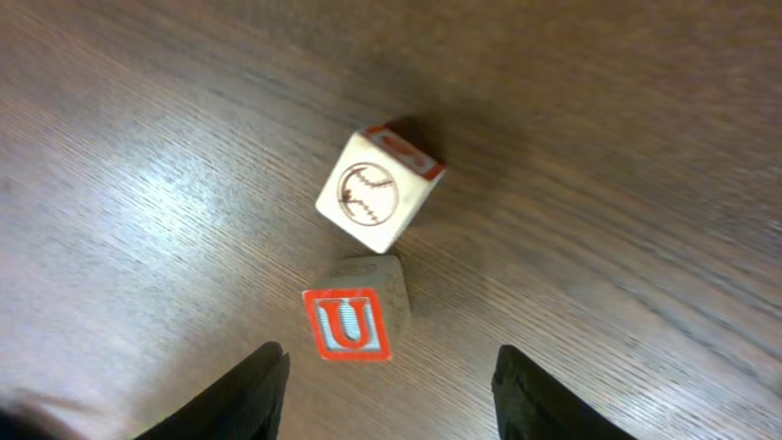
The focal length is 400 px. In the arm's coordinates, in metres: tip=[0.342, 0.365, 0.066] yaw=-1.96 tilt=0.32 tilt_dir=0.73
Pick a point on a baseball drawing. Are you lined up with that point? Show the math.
Baseball drawing: pixel (368, 190)
Going straight down, the gripper lands at: (439, 257)
Error right in the picture ≈ -0.019 m
Error up in the picture ≈ 0.032 m
Picture right, in the arm's axes = (cos(yaw), sin(yaw)) = (cos(-1.96), sin(-1.96)) = (-0.379, -0.925)
Picture up, in the arm's axes = (-sin(yaw), cos(yaw)) = (0.925, -0.379)
Move = error right · picture right + error up · picture up = -0.019 · (-0.379, -0.925) + 0.032 · (0.925, -0.379) = (0.037, 0.005) m
New position = tip + move = (0.342, 0.365) + (0.037, 0.005) = (0.379, 0.370) m
Length of the move = √(0.037² + 0.005²) = 0.037 m
Lined up (within 0.02 m)? 0.037 ≥ 0.02, so no
